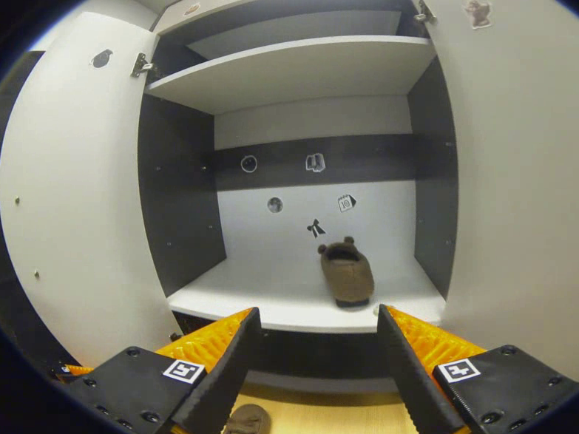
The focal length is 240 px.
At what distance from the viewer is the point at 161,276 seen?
371mm

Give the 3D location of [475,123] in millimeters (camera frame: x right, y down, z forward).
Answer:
(190, -112, 168)

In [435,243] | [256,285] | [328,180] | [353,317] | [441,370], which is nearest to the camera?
[441,370]

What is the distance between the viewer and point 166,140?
39.5cm

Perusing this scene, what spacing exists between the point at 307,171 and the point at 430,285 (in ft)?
1.256

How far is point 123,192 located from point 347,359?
0.546m

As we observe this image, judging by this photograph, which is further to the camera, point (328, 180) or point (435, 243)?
point (328, 180)

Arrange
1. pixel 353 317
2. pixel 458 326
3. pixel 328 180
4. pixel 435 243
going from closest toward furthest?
1. pixel 458 326
2. pixel 353 317
3. pixel 435 243
4. pixel 328 180

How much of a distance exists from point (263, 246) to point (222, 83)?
1.465ft

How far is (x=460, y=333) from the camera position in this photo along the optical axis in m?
0.191

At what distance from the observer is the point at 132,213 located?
0.320m

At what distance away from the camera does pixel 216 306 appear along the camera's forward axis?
0.349m

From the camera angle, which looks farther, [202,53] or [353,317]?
[202,53]

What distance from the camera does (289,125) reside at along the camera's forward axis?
1.743ft

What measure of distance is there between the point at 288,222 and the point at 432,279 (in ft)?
1.181

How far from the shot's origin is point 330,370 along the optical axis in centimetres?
37.4

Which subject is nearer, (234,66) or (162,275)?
(234,66)

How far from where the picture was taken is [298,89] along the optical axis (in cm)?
43.5

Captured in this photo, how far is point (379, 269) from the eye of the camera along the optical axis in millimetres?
447

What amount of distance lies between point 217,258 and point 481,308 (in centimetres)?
55.9

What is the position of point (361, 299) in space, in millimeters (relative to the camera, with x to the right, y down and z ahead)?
(99, 134, 303)

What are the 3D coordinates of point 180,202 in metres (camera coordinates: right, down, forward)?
(-0.227, -0.033, 0.451)

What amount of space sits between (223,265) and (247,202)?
0.188 m
